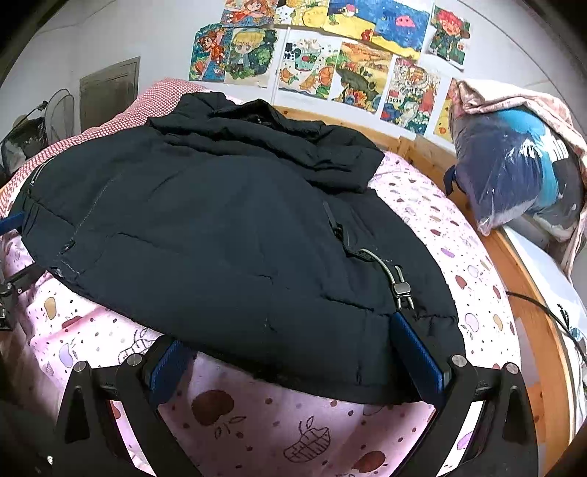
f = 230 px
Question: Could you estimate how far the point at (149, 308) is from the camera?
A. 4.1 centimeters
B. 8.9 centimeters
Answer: B.

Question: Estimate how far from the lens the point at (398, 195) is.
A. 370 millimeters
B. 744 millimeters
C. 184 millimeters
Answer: A.

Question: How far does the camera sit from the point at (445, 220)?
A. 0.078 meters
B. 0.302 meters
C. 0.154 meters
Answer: B.

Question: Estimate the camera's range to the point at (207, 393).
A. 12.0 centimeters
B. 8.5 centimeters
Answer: B.

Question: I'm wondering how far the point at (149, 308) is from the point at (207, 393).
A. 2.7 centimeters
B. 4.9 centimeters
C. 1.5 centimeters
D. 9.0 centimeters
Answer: B.

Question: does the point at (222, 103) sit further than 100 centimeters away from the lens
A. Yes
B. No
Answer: B.

